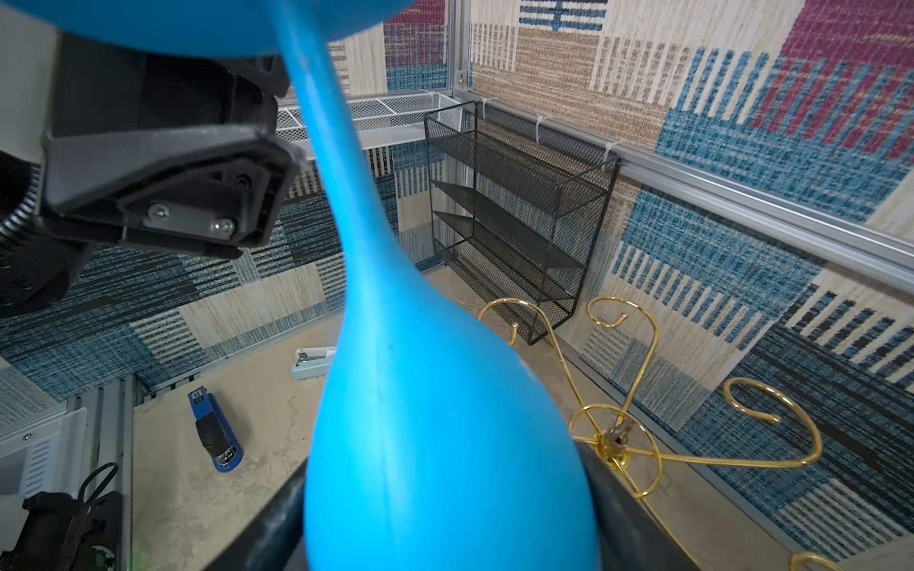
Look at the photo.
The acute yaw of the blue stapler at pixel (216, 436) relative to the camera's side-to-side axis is 45 deg.
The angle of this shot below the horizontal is 40 deg.
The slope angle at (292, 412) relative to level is 0 deg.
